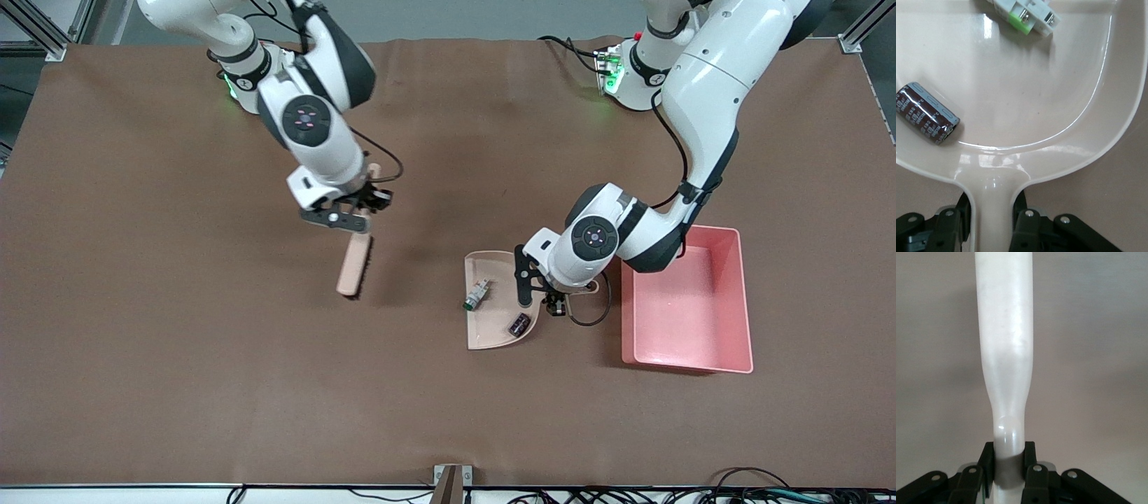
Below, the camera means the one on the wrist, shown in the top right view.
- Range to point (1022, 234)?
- I'd say 9 centimeters.
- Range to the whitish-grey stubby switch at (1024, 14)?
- I'd say 17 centimeters.
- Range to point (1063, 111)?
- I'd say 19 centimeters.
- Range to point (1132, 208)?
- I'd say 21 centimeters.
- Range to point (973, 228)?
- I'd say 12 centimeters.
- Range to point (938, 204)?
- I'd say 20 centimeters.
